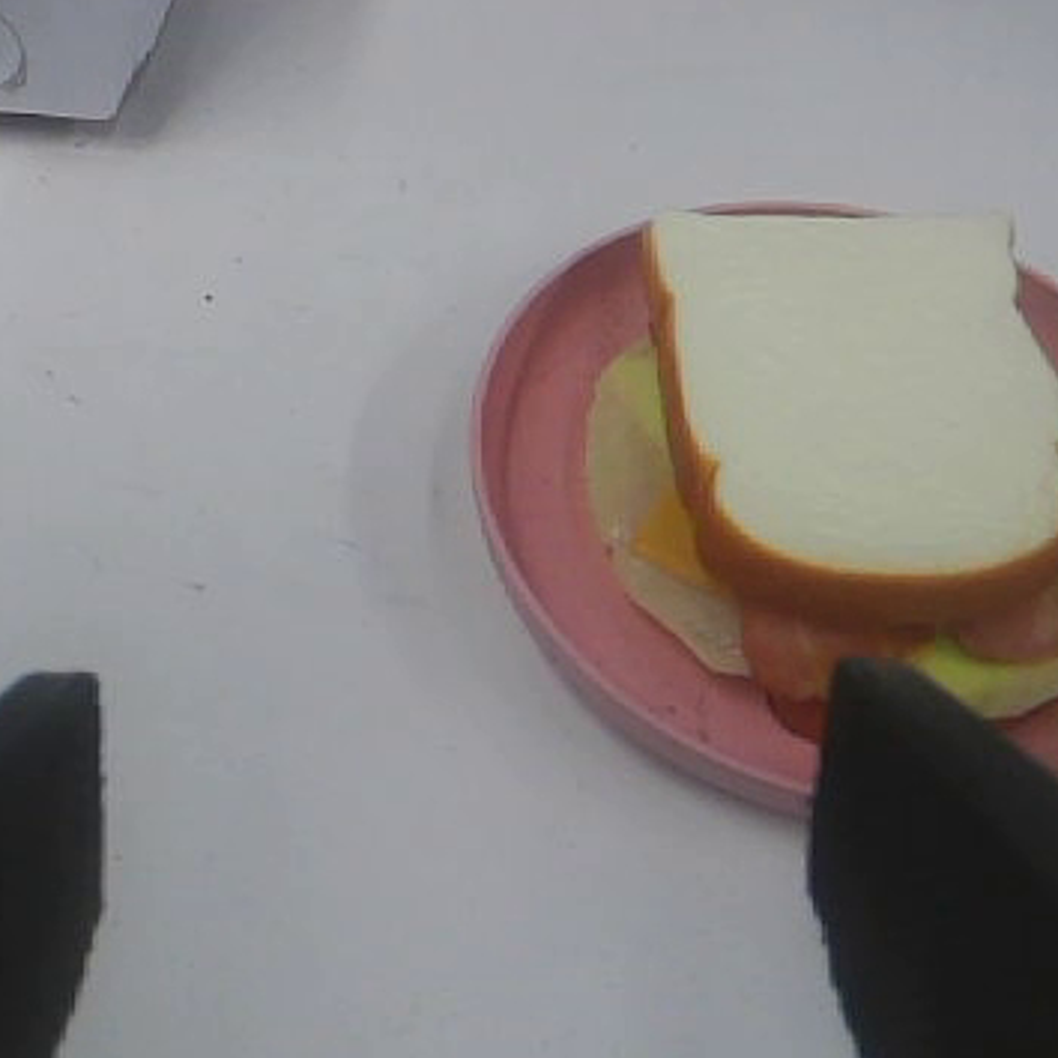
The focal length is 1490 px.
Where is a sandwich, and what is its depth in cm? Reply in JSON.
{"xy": [832, 464], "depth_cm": 38.6}
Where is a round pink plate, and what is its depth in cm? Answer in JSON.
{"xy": [700, 718], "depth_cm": 39.1}
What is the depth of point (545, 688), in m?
0.404
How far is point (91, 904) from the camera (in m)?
0.116
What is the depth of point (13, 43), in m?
0.499
